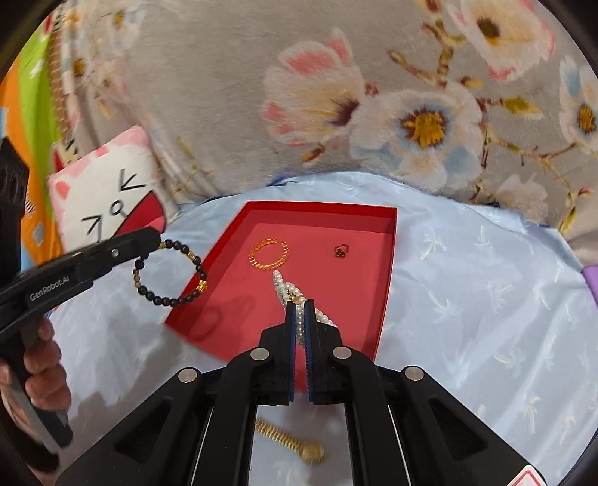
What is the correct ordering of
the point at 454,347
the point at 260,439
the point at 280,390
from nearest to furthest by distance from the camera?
the point at 280,390 → the point at 260,439 → the point at 454,347

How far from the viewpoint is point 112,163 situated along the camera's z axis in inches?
15.98

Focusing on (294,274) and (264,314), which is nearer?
(264,314)

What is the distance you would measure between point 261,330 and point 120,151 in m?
0.570

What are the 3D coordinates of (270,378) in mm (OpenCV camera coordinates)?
(-10, 41, 67)

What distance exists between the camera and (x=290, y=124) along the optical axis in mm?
340

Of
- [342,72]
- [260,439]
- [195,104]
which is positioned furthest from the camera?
[195,104]

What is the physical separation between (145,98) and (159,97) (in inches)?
2.19

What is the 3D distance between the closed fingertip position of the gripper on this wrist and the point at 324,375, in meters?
0.063

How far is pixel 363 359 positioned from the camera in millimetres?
69

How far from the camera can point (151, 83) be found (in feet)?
1.029

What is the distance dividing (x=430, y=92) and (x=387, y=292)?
0.867 feet

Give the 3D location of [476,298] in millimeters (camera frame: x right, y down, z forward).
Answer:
(218, 59, 222)

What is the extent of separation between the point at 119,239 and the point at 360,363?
0.152m

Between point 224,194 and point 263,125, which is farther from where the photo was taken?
point 224,194

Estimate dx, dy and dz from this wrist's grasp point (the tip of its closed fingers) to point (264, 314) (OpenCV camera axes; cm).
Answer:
(-4.6, 4.3, 15.1)

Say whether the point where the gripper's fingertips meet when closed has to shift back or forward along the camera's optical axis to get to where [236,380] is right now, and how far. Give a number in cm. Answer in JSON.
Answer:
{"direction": "back", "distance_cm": 6.9}

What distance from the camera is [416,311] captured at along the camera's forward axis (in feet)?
0.796

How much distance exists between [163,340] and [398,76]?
1.590ft

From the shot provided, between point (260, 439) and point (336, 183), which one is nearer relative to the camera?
point (260, 439)

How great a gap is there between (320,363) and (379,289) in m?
0.214

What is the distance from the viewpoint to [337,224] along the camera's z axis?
0.344m

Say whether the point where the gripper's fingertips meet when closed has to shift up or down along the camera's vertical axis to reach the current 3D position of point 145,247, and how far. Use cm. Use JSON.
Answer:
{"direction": "up", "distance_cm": 3.9}

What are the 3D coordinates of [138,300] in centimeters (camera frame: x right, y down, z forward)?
(-29.9, 8.9, 34.5)

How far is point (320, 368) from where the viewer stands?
70 mm

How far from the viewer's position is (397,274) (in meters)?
0.282

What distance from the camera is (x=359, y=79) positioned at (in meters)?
0.242
